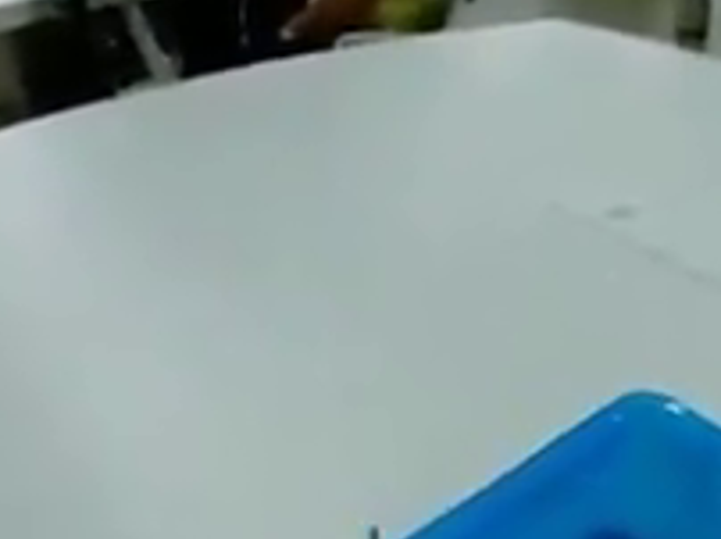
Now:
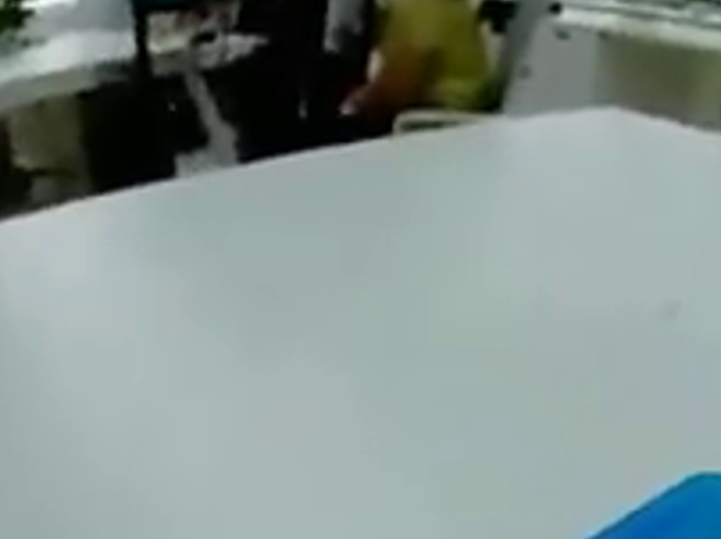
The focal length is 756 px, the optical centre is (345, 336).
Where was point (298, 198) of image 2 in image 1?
[223, 118]
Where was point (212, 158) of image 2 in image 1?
[149, 85]
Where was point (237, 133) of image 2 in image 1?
[177, 63]
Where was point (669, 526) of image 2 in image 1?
[600, 451]
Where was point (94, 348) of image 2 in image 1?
[2, 281]
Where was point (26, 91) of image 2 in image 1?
out of view
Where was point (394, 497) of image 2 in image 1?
[307, 425]
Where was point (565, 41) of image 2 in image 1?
out of view
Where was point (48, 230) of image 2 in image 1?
out of view
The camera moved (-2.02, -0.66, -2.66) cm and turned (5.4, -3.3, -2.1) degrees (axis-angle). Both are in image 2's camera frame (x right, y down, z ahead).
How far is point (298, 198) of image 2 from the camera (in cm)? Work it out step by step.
Match in image 1: (223, 118)
Lens distortion: too large to triangulate
Estimated depth ~ 66.4 cm
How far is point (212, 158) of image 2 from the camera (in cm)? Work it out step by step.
Match in image 1: (149, 85)
Lens distortion: too large to triangulate
Estimated depth ~ 232.6 cm
